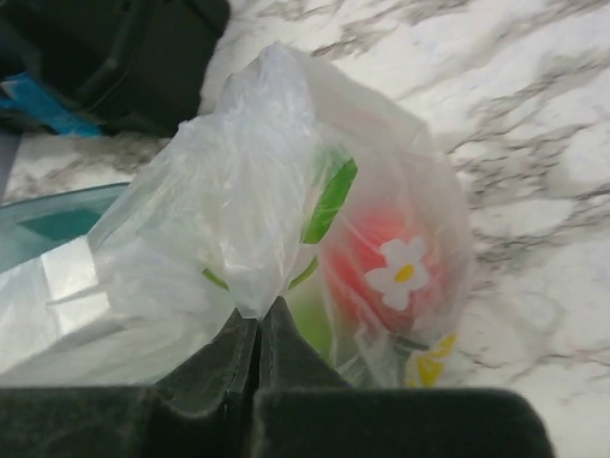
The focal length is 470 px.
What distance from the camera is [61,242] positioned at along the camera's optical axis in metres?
0.52

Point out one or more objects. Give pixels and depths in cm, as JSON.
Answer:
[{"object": "black toolbox", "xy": [77, 40], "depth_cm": 38.0}]

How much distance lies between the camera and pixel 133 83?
42.7 cm

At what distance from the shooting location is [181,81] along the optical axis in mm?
483

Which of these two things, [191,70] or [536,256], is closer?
[536,256]

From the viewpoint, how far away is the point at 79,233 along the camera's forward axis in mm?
494

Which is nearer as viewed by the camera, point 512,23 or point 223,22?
point 512,23

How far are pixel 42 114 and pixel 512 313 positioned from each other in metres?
0.46

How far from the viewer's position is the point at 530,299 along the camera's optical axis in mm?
310

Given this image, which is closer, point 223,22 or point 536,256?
point 536,256

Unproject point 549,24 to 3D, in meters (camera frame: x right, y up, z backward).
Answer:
(0.183, 0.153, -0.365)

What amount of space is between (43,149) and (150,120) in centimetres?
26.3

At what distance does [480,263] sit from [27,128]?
584 mm

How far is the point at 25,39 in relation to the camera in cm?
36.8

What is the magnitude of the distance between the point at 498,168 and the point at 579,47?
104 mm

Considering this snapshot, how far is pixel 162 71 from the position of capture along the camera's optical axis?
453mm

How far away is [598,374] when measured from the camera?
280 millimetres

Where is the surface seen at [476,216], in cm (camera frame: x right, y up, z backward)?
(12.2, 0.8, -34.3)
